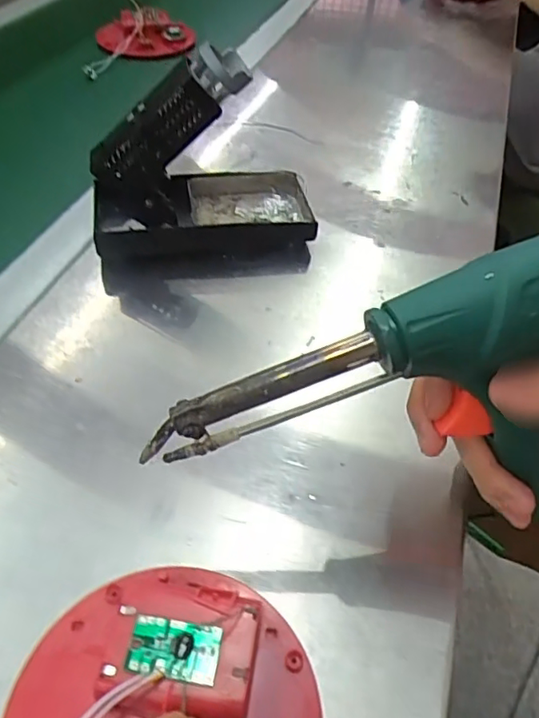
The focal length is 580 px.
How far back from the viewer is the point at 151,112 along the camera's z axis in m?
0.394

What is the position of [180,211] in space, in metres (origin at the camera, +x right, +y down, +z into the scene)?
(-0.070, -0.116, 0.452)

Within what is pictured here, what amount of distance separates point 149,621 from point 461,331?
0.555 ft

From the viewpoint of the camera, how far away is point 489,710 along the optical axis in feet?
1.156

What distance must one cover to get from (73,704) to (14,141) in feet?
2.426

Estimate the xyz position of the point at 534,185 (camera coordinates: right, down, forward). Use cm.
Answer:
(45.9, -30.0, 99.8)

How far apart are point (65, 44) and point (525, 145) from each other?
27.45 inches

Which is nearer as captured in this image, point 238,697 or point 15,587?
point 238,697

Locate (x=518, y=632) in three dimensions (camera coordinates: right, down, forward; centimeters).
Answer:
(16.1, 17.7, 37.1)

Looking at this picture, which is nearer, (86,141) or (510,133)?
(86,141)

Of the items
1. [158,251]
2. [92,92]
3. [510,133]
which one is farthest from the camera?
[510,133]

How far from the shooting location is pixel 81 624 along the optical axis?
0.249 metres

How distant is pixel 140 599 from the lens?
248 mm

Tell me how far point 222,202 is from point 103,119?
1.168ft

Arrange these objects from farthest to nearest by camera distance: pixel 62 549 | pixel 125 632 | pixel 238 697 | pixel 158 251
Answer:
pixel 158 251, pixel 62 549, pixel 125 632, pixel 238 697

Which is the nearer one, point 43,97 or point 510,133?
point 43,97

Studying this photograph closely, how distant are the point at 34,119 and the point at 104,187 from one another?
40.4cm

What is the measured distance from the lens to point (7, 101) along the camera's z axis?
72.7cm

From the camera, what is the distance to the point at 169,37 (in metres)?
0.773

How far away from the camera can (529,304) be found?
211mm

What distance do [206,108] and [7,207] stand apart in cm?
57.1

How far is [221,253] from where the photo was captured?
17.37 inches

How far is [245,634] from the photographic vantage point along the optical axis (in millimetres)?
236
